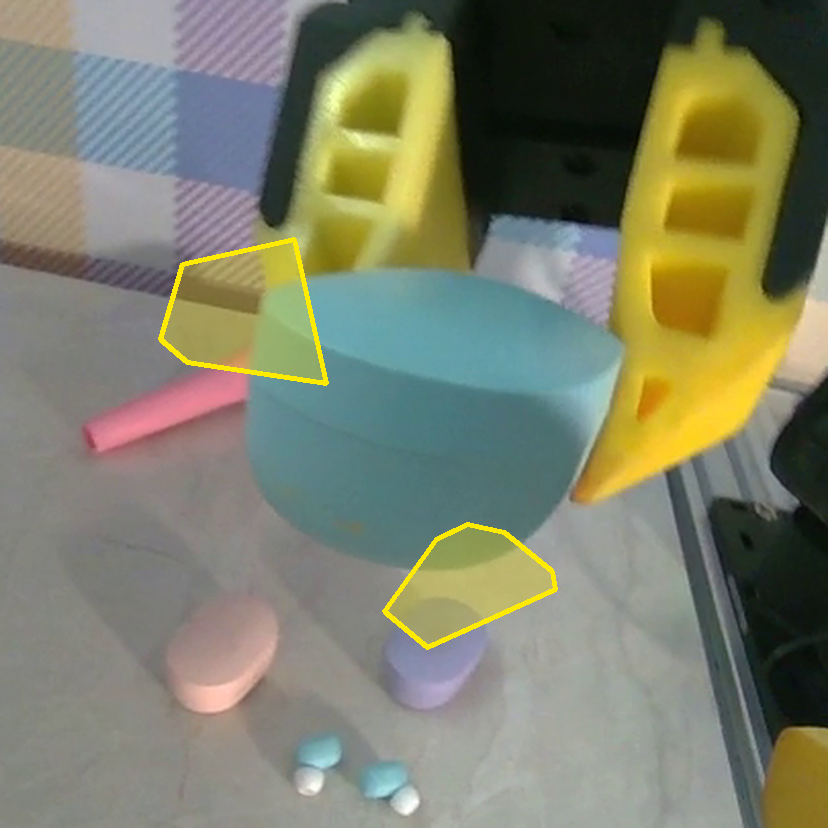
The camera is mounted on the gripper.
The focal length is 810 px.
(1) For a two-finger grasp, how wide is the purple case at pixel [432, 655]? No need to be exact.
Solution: About 4 cm.
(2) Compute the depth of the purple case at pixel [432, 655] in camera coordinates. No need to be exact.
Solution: About 38 cm.
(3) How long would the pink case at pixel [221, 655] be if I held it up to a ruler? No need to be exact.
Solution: About 6 cm.
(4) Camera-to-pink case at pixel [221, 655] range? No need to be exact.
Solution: About 36 cm.
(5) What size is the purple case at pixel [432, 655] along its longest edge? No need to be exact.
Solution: About 6 cm.
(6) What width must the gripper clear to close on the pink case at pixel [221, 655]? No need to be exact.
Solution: About 4 cm.
